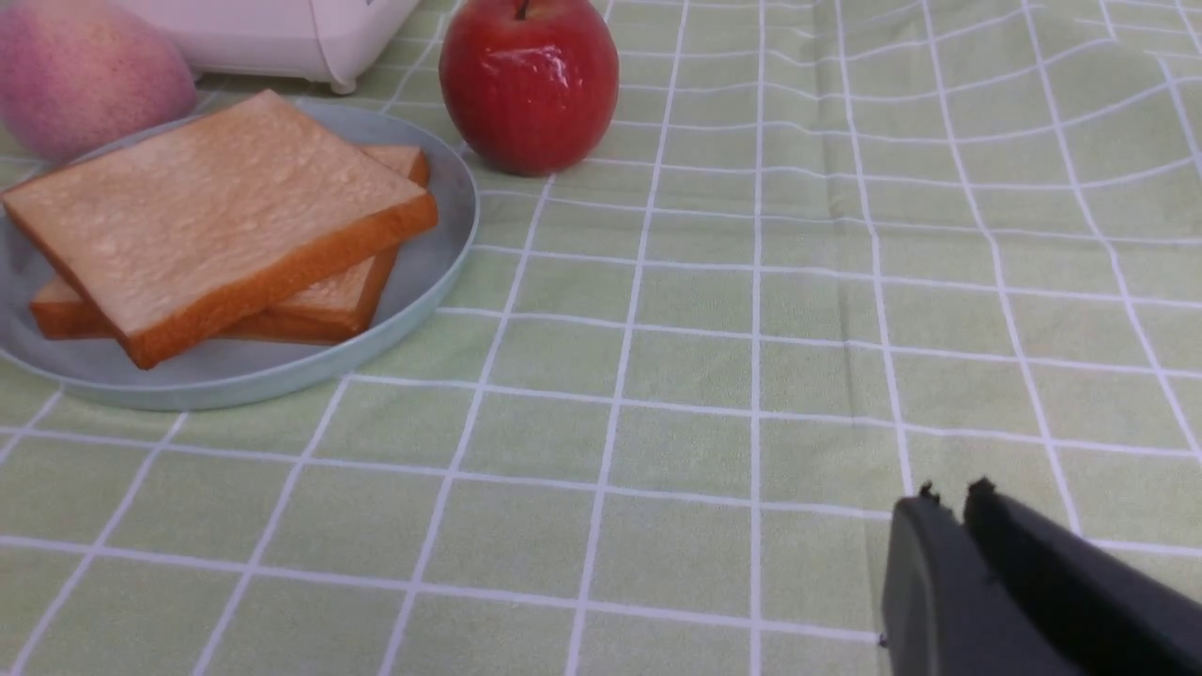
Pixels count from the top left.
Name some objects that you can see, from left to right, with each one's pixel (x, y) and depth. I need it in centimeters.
pink peach: [78, 77], 35.4 cm
bread slice: [182, 235], 30.1 cm
gray plate: [217, 373], 30.0 cm
bread slice: [338, 308], 29.8 cm
red apple: [531, 86], 35.7 cm

